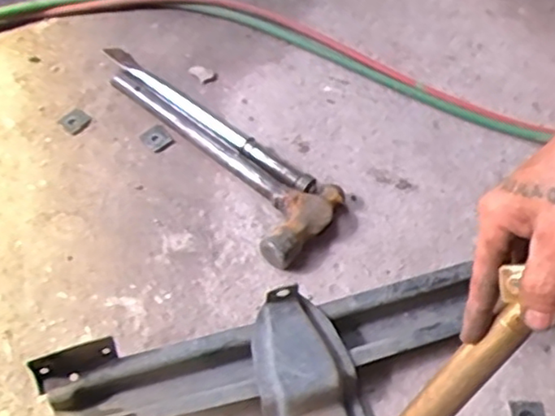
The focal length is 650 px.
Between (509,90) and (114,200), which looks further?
(509,90)

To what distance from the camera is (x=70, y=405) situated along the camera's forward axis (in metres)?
0.600

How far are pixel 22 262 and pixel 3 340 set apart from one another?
0.294ft

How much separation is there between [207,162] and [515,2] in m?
0.524

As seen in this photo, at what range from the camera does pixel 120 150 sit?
80.5 centimetres

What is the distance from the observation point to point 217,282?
71.1 centimetres

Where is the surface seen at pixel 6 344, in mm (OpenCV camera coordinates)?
(-281, 142, 674)

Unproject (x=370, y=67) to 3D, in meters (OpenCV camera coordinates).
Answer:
(0.129, -0.194, 0.891)

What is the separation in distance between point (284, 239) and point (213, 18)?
16.11 inches

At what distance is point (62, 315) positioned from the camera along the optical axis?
69.3cm

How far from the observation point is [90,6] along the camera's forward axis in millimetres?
934

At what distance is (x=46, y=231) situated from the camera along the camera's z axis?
0.746 m

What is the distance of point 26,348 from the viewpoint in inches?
26.42

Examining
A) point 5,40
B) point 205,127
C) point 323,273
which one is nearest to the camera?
point 323,273

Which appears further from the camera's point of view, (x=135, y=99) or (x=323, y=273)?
(x=135, y=99)

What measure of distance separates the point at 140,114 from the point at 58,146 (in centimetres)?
11.1

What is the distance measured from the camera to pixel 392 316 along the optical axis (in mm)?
674

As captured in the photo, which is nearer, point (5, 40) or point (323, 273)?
point (323, 273)

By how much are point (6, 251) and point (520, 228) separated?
22.54 inches

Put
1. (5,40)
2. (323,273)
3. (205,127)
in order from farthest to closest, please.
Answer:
(5,40)
(205,127)
(323,273)

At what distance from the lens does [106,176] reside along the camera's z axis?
2.589 ft

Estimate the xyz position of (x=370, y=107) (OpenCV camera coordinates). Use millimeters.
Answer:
(123, -133, 859)

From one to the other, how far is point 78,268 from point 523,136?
57.3cm
